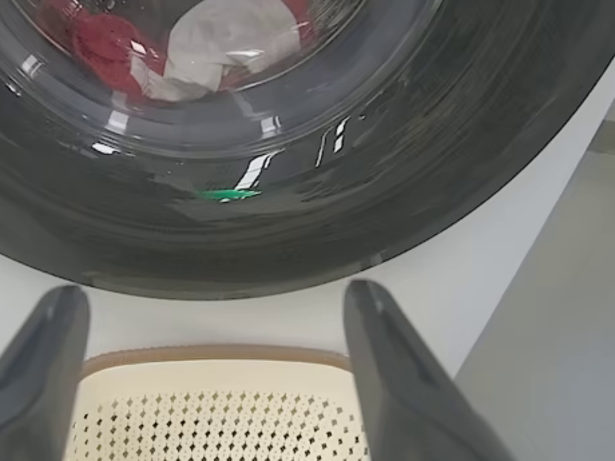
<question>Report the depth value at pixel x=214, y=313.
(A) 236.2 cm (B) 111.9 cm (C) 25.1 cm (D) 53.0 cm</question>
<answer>D</answer>
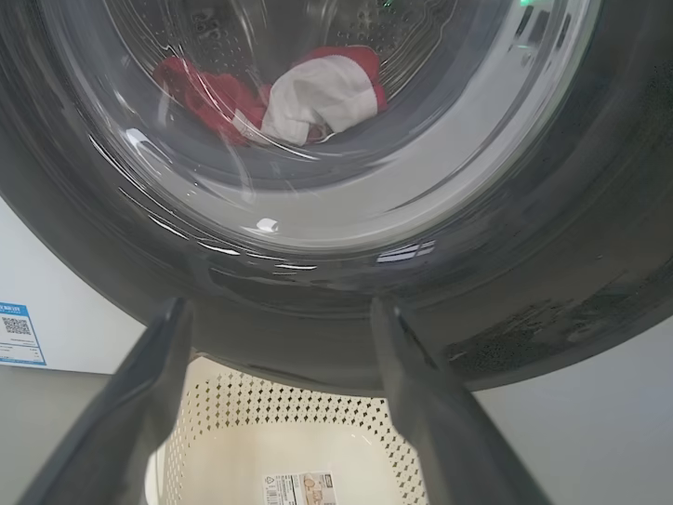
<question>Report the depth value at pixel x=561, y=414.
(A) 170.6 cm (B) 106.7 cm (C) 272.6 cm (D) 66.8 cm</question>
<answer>D</answer>
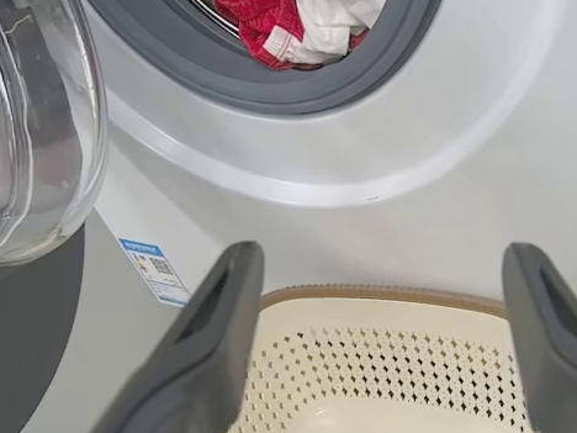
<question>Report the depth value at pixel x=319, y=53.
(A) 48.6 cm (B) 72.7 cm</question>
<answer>A</answer>
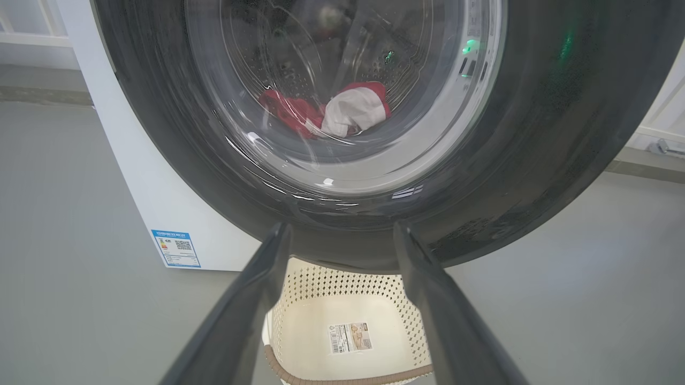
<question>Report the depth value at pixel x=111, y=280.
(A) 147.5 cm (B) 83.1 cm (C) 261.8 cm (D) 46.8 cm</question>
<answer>D</answer>
